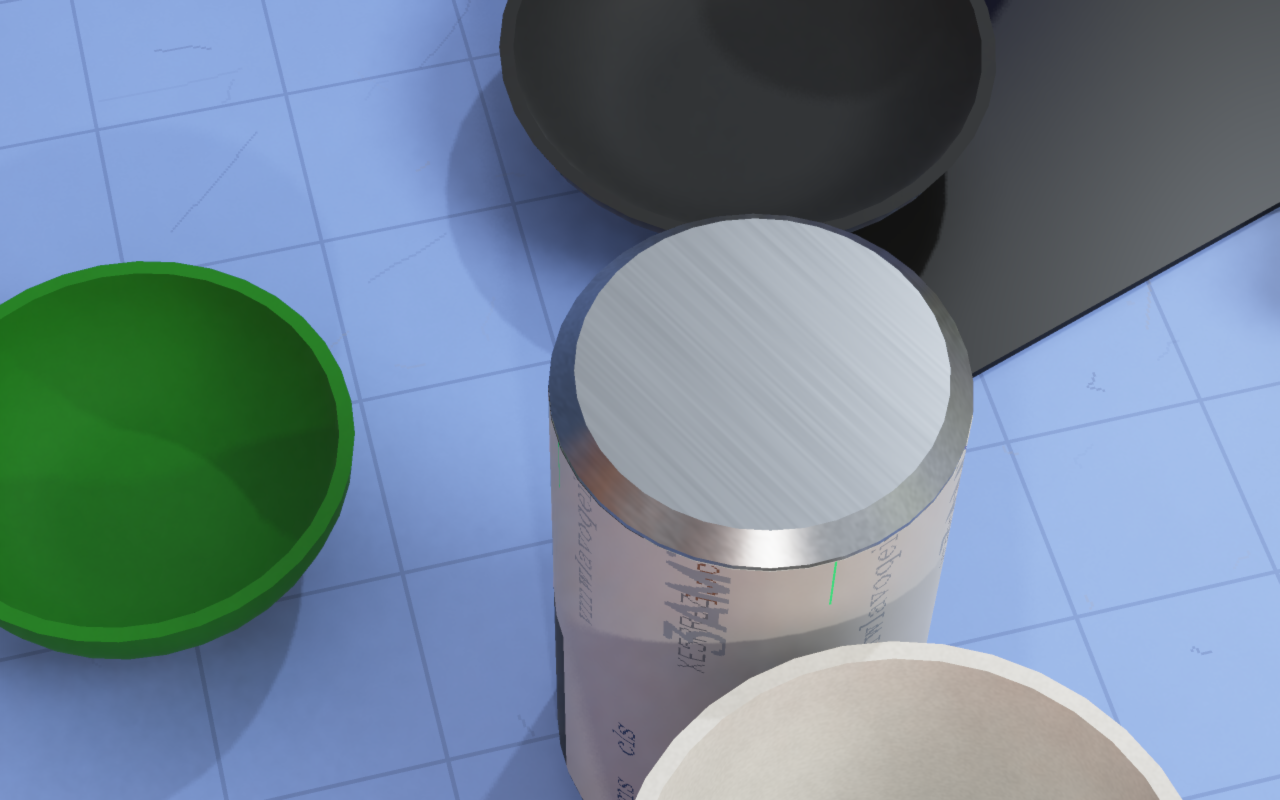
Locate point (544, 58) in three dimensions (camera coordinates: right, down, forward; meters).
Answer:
(-0.021, -0.074, 0.597)

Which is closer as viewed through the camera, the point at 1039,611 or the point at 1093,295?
the point at 1039,611

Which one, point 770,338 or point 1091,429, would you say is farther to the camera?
point 1091,429

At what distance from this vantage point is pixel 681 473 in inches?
16.35

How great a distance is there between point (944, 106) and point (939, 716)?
0.20 m

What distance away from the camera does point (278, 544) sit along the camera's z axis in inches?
21.27

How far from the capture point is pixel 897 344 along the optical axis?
429 mm

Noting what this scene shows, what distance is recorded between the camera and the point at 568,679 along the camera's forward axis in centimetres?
48.4

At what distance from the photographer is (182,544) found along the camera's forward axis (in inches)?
21.41

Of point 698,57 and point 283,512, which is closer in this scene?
point 283,512

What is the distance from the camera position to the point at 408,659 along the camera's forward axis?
0.54 meters

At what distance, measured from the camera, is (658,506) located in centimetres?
41.3

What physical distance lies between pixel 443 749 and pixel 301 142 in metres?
0.15

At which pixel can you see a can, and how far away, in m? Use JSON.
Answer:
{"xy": [740, 473], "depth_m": 0.415}

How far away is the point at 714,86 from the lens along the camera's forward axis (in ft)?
1.99

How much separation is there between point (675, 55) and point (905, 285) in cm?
18.9

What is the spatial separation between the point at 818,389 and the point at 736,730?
0.05m

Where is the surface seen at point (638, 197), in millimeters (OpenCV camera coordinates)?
(0, -43, 585)
